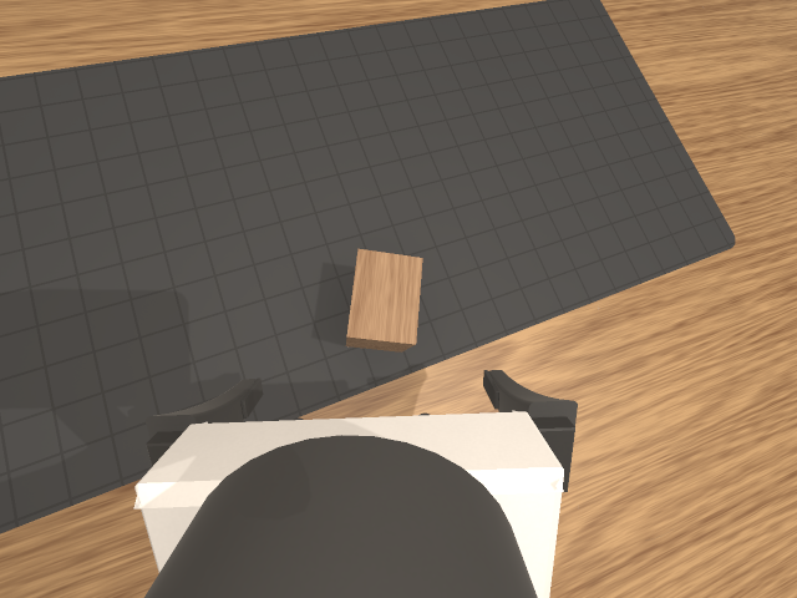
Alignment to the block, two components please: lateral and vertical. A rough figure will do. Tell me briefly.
Translate 0 cm right and 3 cm up.
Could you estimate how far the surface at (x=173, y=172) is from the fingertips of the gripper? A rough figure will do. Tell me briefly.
Approximately 16 cm.
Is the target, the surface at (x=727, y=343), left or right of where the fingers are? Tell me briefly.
Easy: right.
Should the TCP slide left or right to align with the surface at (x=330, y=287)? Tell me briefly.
Going by the photo, left.
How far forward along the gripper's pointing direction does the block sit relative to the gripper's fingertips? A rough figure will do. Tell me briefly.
2 cm.
